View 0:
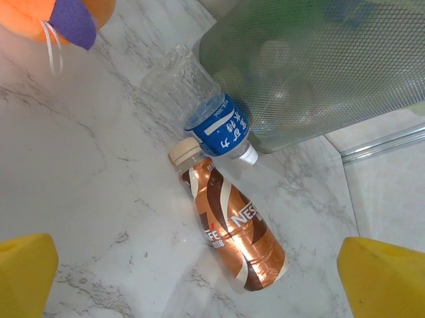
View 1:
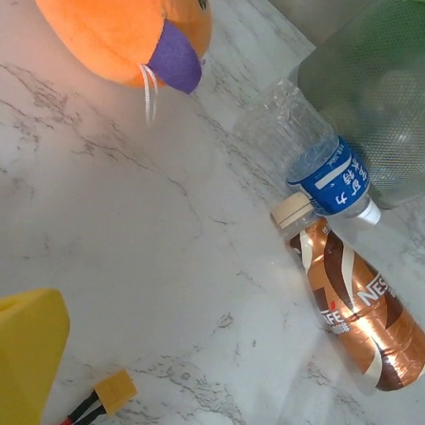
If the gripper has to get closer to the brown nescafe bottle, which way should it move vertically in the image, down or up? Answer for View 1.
down

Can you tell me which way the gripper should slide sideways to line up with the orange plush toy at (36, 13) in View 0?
left

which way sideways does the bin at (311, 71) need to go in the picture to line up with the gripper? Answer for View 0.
left

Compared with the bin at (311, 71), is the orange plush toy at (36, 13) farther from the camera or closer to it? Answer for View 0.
closer

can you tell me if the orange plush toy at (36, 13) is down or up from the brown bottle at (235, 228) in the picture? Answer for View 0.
up

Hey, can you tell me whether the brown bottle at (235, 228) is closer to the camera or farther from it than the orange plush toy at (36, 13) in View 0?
farther

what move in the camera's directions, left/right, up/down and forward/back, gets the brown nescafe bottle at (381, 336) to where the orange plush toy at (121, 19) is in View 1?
6.4 inches to the left, then 7.6 inches up, then 3.2 inches back

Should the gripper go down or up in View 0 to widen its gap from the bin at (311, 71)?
down

